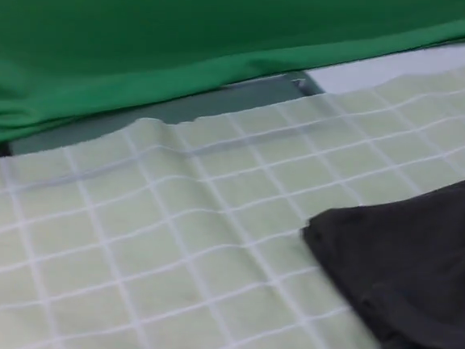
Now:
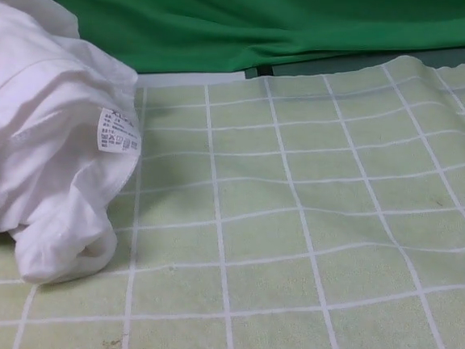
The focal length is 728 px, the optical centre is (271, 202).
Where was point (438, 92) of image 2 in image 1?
[180, 157]
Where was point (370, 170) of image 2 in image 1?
[123, 269]
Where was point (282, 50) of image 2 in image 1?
[18, 122]
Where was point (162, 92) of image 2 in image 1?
out of view
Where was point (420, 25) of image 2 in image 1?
[156, 76]
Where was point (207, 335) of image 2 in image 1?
out of view
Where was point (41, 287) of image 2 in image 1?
out of view
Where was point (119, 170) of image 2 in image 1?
out of view
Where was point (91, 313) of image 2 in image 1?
out of view
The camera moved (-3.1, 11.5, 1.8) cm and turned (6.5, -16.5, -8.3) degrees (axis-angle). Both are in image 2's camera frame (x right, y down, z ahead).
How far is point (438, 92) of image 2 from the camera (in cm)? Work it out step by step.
In image 1: (180, 157)
Lens distortion: small
With the camera's turn undone = (180, 157) rotated by (-6.5, 16.5, 8.3) degrees = (392, 243)
Disparity in y = 243 - 92 = 151 px
Pixels from centre = 243 - 202 = 41 px
Depth = (focal length × move down - pixels from centre × move ahead) / disparity = (728 × 11.5 - 41 × 1.8) / 151 = (8372 - 73.8) / 151 = 8298.2 / 151 = 55.0 cm
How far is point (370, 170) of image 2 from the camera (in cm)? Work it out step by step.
In image 1: (123, 269)
Lens distortion: small
With the camera's turn undone = (123, 269) rotated by (-6.5, 16.5, 8.3) degrees = (320, 345)
Disparity in y = 345 - 170 = 175 px
Pixels from centre = 345 - 202 = 143 px
Depth = (focal length × move down - pixels from centre × move ahead) / disparity = (728 × 11.5 - 143 × 1.8) / 175 = (8372 - 257.4) / 175 = 8114.6 / 175 = 46.4 cm
